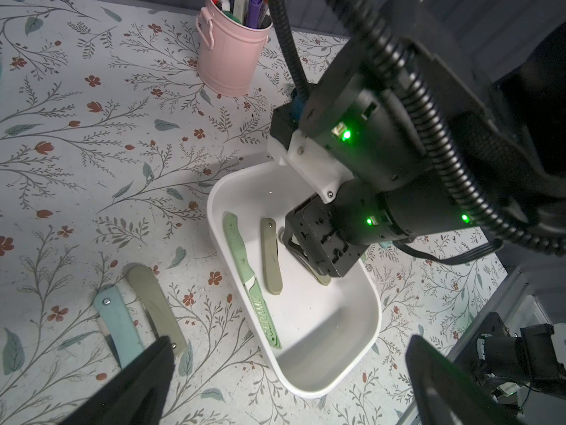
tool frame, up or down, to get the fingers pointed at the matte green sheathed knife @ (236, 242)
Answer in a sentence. In gripper coordinates, pointing straight at the matte green sheathed knife @ (236, 242) requires the gripper to move down.
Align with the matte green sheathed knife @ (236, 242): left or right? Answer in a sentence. Relative to my fingers, the matte green sheathed knife @ (236, 242) is on my left.
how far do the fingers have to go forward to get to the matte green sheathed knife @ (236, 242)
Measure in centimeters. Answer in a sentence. The fingertips would draw even with the matte green sheathed knife @ (236, 242) after a forward move of 20.8cm.
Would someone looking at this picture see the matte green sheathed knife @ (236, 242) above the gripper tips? Yes.
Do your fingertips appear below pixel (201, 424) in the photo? No.
